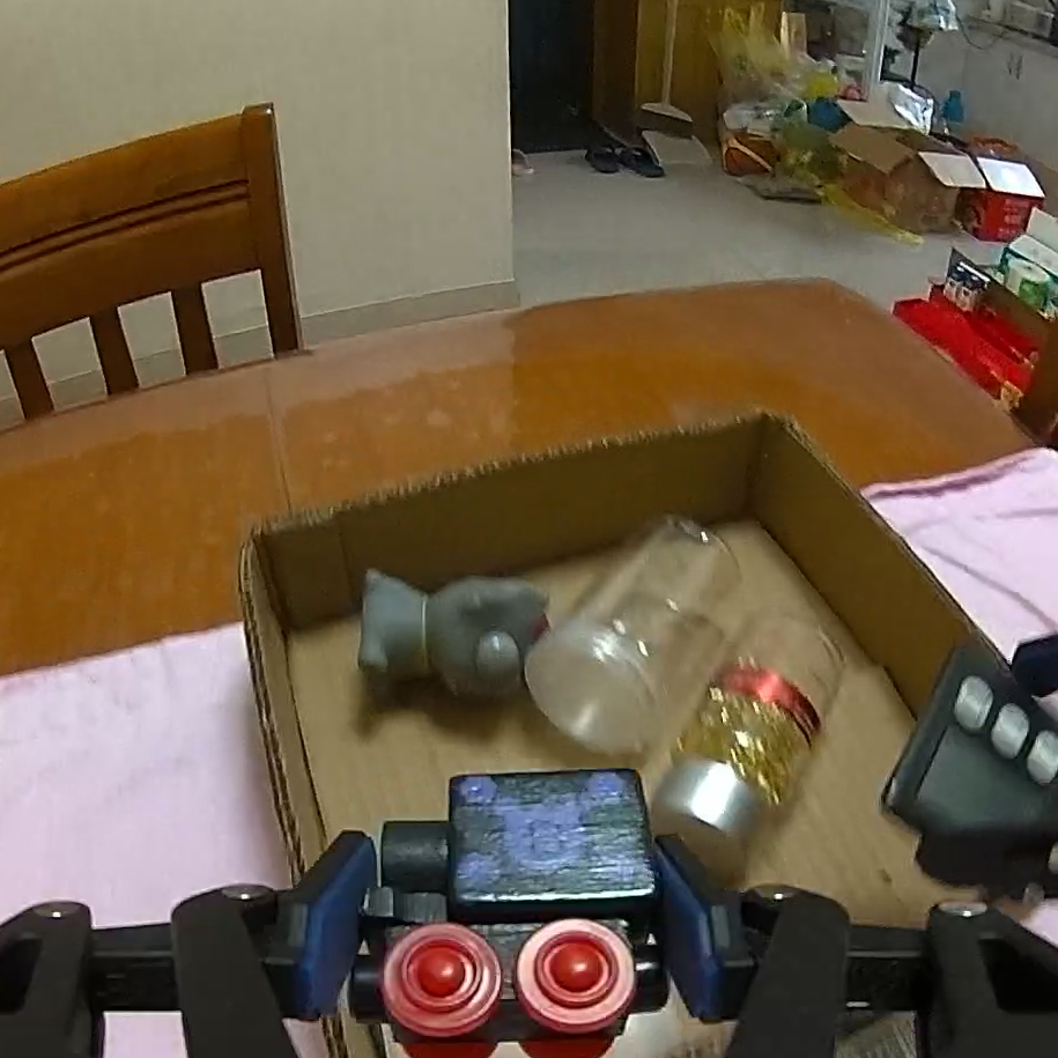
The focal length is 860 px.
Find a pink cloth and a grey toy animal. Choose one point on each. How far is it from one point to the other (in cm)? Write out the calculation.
Pink cloth: pixel (1033, 552), depth ≈ 41.9 cm
Grey toy animal: pixel (467, 635), depth ≈ 31.4 cm
Gap in the image plane ≈ 31.2 cm
Depth gap = 41.9 − 31.4 = 10.5 cm
Straight-line distance = √(gap in the image plane² + depth gap²) = √(31.2² + 10.5²) = 32.9 cm
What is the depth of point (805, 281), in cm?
64.7
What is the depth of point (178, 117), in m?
1.522
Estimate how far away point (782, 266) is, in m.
2.412
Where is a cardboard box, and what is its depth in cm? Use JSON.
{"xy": [552, 519], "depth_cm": 38.3}
